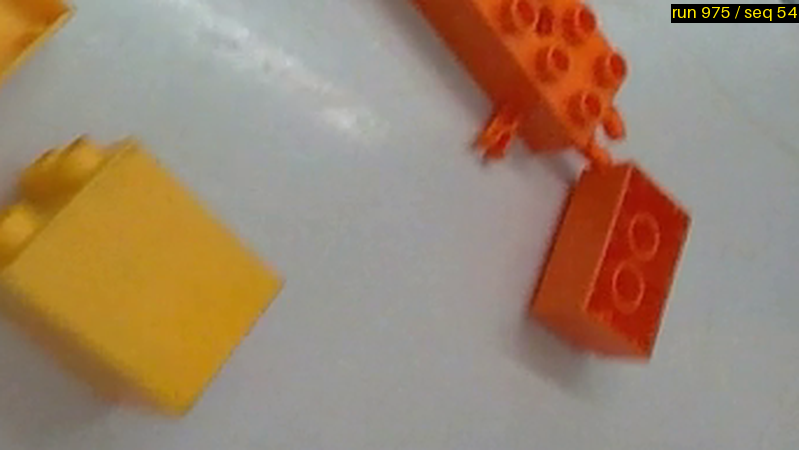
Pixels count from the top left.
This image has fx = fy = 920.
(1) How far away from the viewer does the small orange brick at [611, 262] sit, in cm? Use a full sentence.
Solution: The range from the camera to the small orange brick at [611, 262] is 25.5 cm.
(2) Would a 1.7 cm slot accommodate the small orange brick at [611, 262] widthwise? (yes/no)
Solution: No
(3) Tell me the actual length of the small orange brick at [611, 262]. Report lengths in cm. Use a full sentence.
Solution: Lengthwise, the small orange brick at [611, 262] comes in at around 5.3 cm.
